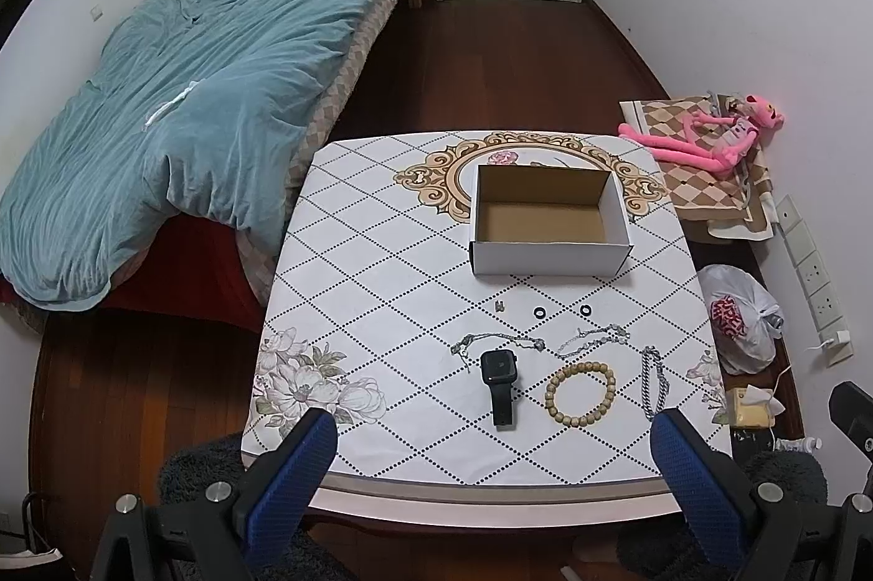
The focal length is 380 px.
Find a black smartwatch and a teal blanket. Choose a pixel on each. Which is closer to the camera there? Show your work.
Black smartwatch: at (496, 364), depth: about 36.3 cm
Teal blanket: at (261, 30), depth: about 58.7 cm
Compare the depths: 36.3 < 58.7
Closer to the camera: black smartwatch
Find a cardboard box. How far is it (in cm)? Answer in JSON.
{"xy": [538, 220], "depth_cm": 49.4}
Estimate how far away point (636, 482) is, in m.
0.351
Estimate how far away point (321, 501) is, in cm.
33.4
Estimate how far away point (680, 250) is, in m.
0.482
